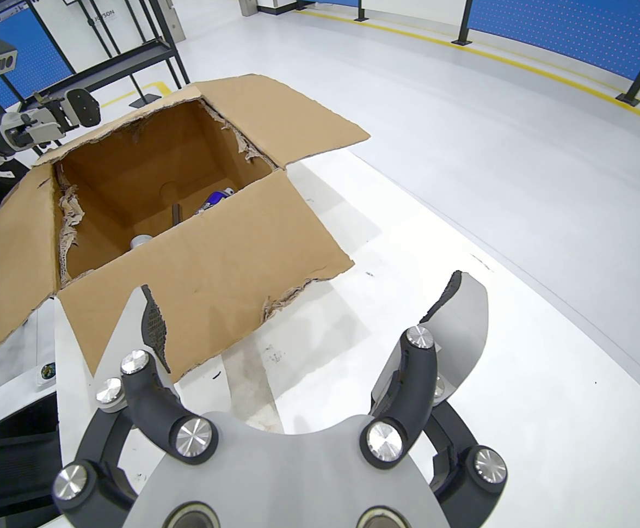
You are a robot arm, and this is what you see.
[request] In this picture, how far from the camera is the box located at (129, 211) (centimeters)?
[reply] Approximately 46.1 cm
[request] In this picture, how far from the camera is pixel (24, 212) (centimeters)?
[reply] Approximately 27.0 cm
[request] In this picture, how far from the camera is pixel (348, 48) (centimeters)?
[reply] Approximately 252.3 cm
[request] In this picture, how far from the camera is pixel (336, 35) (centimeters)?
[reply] Approximately 277.0 cm
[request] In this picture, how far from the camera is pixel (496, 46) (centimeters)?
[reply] Approximately 222.6 cm
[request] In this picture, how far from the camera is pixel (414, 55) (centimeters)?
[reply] Approximately 230.4 cm
